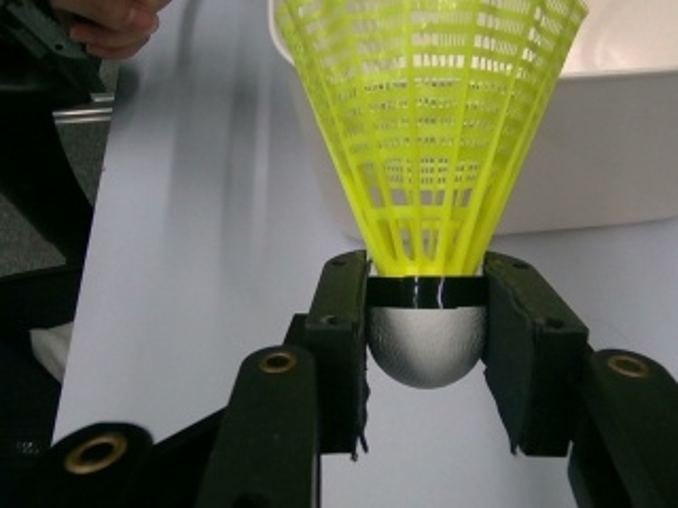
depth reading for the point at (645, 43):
31 cm
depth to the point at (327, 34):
8 cm
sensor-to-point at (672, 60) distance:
29 cm
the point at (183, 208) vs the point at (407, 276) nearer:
The point at (407, 276)
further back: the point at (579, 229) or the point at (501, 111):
The point at (579, 229)
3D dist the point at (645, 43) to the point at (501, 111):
32 cm
